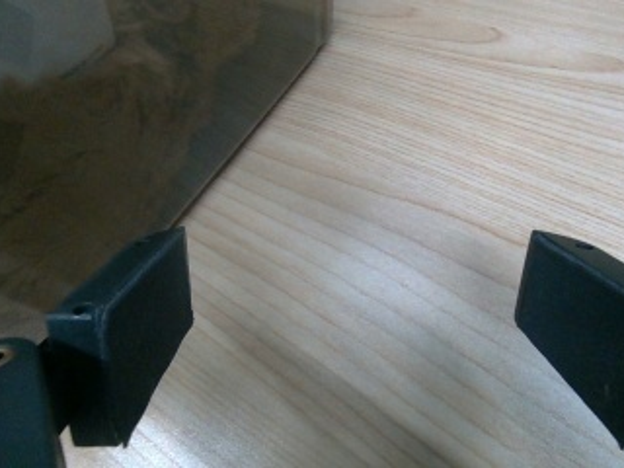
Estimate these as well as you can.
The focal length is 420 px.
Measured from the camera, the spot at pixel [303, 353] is 12.7 centimetres away.
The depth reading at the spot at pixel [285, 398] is 12.1 centimetres.
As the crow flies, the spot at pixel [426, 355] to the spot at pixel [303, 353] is 3.6 centimetres.
